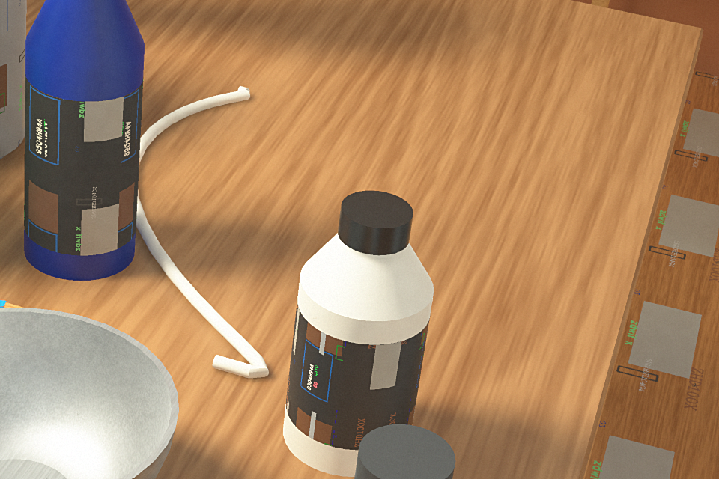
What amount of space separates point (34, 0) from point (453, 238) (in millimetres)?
365

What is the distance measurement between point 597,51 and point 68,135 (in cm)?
46.3

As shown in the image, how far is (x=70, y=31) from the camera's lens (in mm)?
767

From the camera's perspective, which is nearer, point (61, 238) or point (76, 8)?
point (76, 8)

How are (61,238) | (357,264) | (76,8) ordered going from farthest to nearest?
(61,238)
(76,8)
(357,264)

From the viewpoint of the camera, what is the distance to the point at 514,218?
0.930 metres

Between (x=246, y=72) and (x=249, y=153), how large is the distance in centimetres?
10.3

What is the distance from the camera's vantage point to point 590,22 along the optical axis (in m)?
1.173

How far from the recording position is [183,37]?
1.080m

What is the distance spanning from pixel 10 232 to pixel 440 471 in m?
0.414

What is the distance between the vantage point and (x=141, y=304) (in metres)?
0.819

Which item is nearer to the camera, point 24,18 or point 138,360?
point 138,360

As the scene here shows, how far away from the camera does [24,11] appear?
0.892 metres

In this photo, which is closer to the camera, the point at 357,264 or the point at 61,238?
the point at 357,264

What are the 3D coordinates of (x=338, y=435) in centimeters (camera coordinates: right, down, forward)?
(-0.9, 8.4, 71.5)

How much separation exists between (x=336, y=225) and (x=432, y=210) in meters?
0.059

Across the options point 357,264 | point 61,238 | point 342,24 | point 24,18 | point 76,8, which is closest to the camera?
point 357,264

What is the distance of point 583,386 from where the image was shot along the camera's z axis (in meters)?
0.802

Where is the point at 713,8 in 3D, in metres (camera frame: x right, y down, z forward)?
(0.601, -0.392, 2.845)

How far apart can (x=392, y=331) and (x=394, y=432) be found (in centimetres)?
16.8

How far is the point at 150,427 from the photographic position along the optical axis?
27.14 inches

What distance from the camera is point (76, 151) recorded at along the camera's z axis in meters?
0.792

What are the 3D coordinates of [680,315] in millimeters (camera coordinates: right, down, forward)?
(428, 101, 2235)
